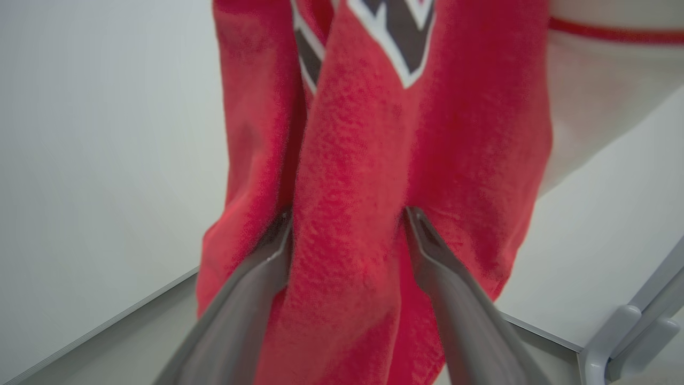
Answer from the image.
farther item, the surface at (x=515, y=367) vs the surface at (x=152, y=240):
The surface at (x=152, y=240)
d(the surface at (x=146, y=298), the surface at (x=82, y=326)):
132 mm
the surface at (x=164, y=340) range from camera:
589 mm
larger camera distance the surface at (x=82, y=326) or the surface at (x=146, y=298):
The surface at (x=146, y=298)
depth of the surface at (x=52, y=76):
364 mm
